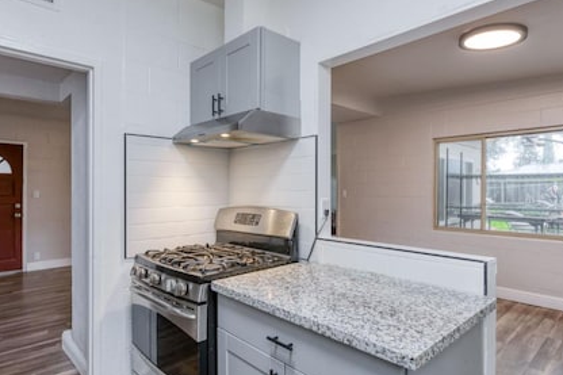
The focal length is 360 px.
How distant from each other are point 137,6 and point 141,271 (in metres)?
1.74

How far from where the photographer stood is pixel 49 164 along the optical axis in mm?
6093

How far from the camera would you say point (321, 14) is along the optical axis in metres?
2.29

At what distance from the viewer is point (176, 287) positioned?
1828mm

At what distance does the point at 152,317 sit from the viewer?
6.81 ft

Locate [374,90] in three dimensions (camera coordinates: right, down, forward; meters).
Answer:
(1.22, -1.28, 4.82)

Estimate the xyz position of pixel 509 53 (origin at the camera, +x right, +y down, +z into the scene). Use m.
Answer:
(2.16, -1.27, 3.46)

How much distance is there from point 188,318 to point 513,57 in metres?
3.78

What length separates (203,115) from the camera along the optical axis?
254 cm

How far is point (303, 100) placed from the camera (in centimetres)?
237

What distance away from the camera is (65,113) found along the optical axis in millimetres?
5319

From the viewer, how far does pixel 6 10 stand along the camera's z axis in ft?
6.40

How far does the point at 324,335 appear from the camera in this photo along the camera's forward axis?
1.23 m

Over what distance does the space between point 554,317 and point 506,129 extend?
215cm

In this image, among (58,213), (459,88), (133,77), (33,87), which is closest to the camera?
(133,77)

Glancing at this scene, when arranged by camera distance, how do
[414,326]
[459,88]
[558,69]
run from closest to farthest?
[414,326], [558,69], [459,88]

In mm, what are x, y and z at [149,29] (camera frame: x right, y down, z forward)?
(-903, -1081, 2496)

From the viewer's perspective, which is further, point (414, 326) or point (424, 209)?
point (424, 209)

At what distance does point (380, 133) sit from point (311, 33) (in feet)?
11.1

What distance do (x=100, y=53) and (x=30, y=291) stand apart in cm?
390

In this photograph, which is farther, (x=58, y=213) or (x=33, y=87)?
(x=58, y=213)

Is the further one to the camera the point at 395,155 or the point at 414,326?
the point at 395,155

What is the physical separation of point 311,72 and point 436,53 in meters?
1.78
